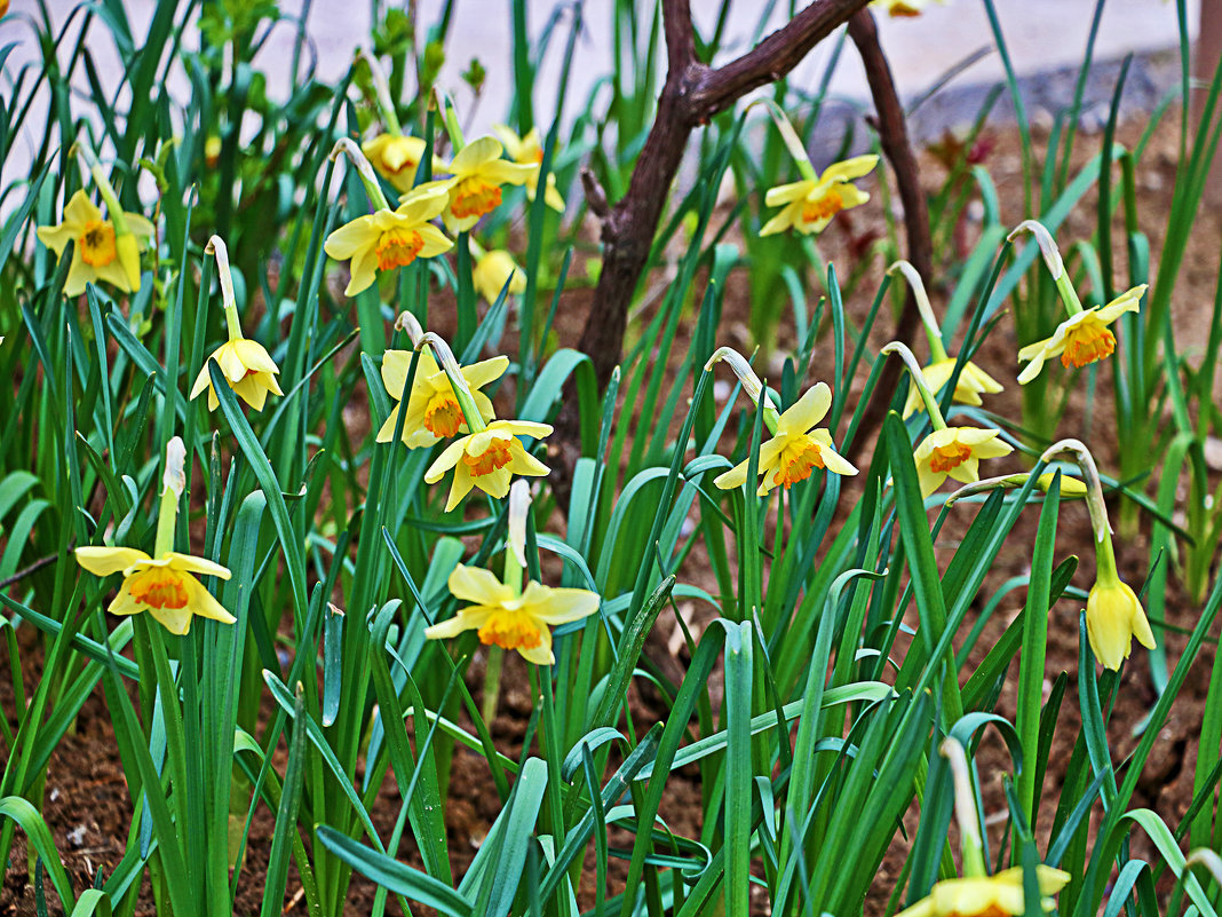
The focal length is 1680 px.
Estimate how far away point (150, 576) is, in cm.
62.7
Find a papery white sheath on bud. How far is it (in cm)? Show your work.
Location: (518, 519)
Endpoints: (518, 562), (520, 479)
Apparent span = √((520 - 518)² + (562 - 479)²) = 83 px
Actual span ≈ 3.1 cm
Distance = focal length × actual span / apparent span = 1680 × 3.1 / 83 = 62.7 cm
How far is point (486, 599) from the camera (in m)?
0.612
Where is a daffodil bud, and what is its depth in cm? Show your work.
Location: (236, 348)
Endpoints: (215, 236), (255, 410)
Apparent span = √((255 - 215)² + (410 - 236)²) = 179 px
Actual span ≈ 7.6 cm
Distance = focal length × actual span / apparent span = 1680 × 7.6 / 179 = 71.3 cm
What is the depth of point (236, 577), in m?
0.696
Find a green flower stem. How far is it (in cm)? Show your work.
Location: (1007, 483)
Endpoints: (946, 498), (1080, 482)
Apparent span = √((1080 - 946)² + (498 - 482)²) = 135 px
Actual span ≈ 5.4 cm
Distance = focal length × actual span / apparent span = 1680 × 5.4 / 135 = 67.2 cm
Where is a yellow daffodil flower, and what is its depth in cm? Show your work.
Location: (513, 613)
Endpoints: (427, 629), (595, 611)
Apparent span = √((595 - 427)² + (629 - 611)²) = 169 px
Actual span ≈ 6.2 cm
Distance = focal length × actual span / apparent span = 1680 × 6.2 / 169 = 61.6 cm
